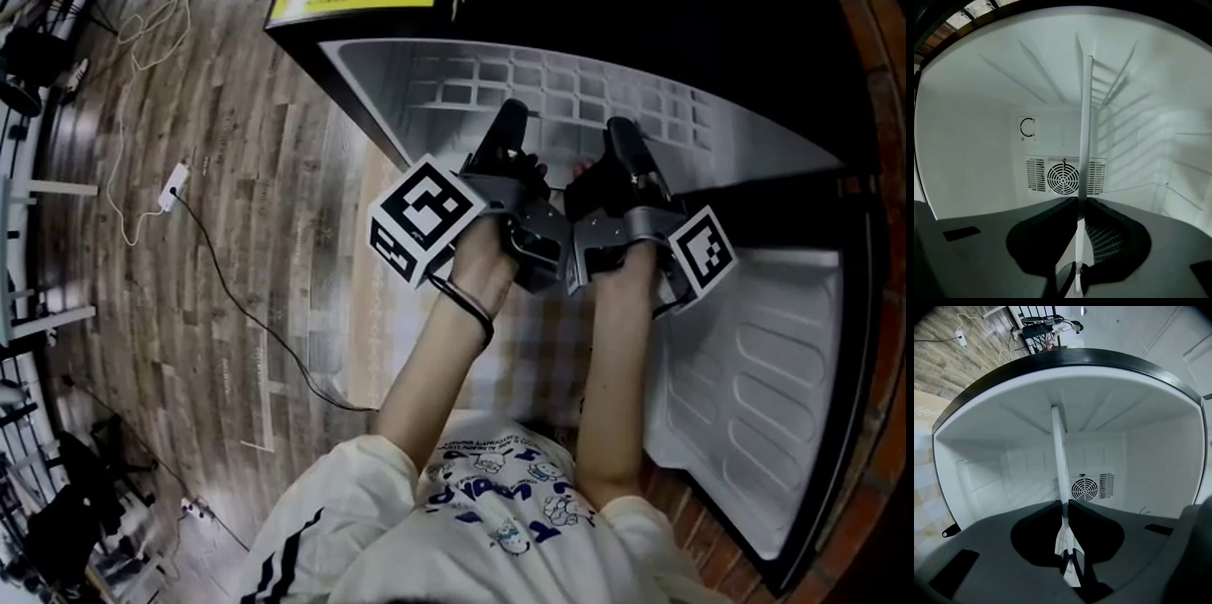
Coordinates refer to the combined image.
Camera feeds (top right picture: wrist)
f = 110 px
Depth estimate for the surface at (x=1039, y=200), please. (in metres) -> 0.304
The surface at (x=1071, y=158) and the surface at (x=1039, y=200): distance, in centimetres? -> 15.4
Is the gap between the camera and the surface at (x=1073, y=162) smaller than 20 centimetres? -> no
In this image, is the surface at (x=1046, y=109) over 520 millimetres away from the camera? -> no
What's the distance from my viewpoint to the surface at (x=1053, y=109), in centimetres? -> 25.9
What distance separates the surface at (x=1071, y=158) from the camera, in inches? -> 10.6
